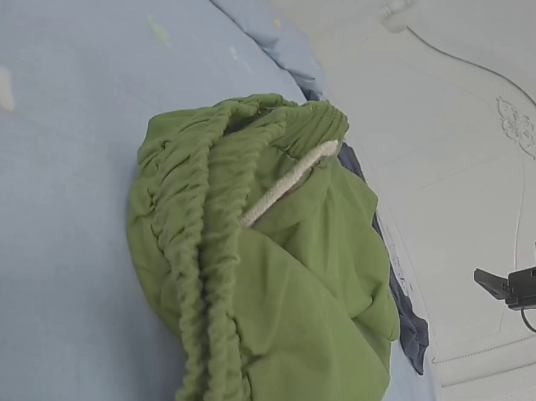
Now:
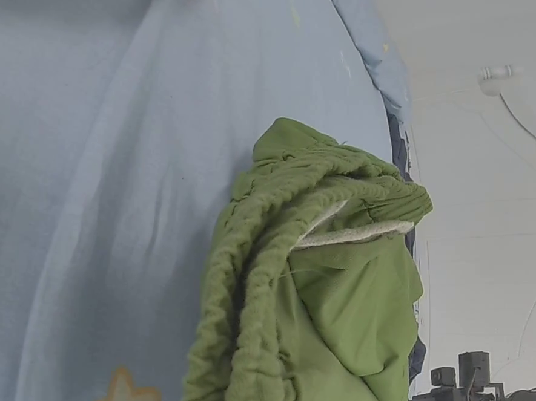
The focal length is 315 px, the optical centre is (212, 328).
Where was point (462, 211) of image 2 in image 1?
[412, 160]
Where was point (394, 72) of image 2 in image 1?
[295, 45]
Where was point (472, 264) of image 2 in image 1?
[440, 211]
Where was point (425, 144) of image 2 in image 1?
[350, 105]
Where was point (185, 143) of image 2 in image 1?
out of view
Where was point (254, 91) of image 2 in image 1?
[106, 185]
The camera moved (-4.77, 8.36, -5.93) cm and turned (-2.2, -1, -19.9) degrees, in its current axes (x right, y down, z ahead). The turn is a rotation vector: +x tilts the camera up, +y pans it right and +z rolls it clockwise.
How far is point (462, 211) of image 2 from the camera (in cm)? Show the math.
Same point in image 1: (412, 160)
Lens distortion: too large to triangulate
Depth by eye ≈ 87.3 cm
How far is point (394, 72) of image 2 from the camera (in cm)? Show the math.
Same point in image 1: (295, 45)
Lens distortion: too large to triangulate
Depth by eye ≈ 61.7 cm
